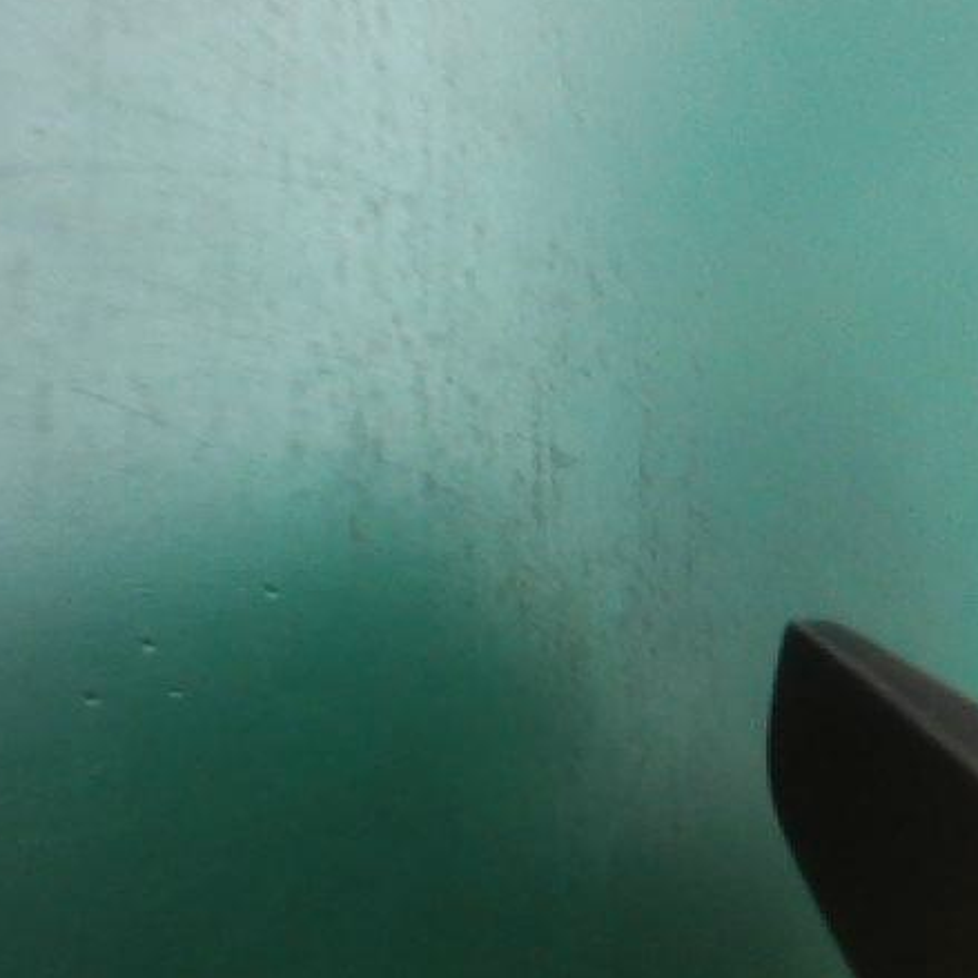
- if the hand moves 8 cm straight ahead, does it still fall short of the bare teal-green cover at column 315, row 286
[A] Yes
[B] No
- [A] Yes
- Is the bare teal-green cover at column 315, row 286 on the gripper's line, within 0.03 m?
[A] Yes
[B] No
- [A] Yes
